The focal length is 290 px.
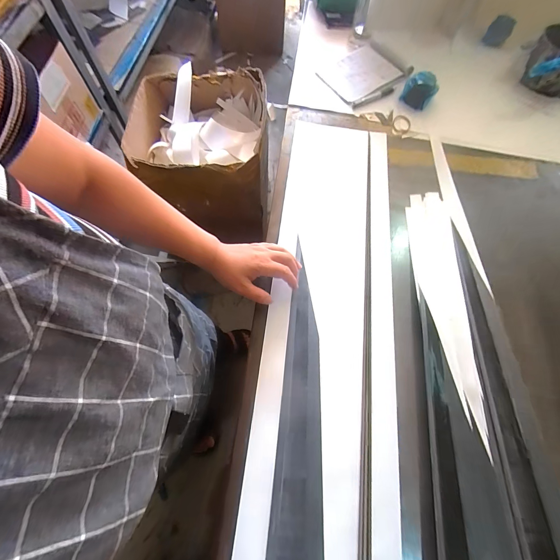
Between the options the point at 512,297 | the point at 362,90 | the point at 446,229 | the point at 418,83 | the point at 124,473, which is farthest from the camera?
the point at 362,90

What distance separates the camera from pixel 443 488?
1.289ft

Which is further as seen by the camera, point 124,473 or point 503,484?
point 503,484

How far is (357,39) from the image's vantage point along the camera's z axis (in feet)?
2.654

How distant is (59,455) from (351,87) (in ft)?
2.945

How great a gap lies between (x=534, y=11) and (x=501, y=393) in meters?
1.115

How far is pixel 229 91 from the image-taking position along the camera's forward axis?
3.812 feet

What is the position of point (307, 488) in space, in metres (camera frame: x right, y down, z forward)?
(0.036, 0.278, 0.385)

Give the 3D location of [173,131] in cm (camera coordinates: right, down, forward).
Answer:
(-44.8, -62.3, 121.0)

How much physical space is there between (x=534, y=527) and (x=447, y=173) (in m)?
0.587

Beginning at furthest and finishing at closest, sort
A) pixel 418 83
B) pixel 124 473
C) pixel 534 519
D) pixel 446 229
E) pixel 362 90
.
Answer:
pixel 362 90, pixel 418 83, pixel 446 229, pixel 534 519, pixel 124 473

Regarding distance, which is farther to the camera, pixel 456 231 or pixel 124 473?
pixel 456 231

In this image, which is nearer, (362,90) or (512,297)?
(512,297)

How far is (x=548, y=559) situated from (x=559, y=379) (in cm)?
23.7

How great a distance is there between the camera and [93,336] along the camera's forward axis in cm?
17.5

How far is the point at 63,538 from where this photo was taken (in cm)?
16.2

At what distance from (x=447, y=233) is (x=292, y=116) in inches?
17.15

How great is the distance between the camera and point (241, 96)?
1.166m

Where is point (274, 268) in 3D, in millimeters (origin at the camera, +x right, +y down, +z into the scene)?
(-8, -18, 440)

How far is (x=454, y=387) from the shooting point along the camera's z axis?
421 mm

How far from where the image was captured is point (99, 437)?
0.180m

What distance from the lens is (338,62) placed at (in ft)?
2.558

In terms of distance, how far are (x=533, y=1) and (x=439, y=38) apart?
0.268 meters
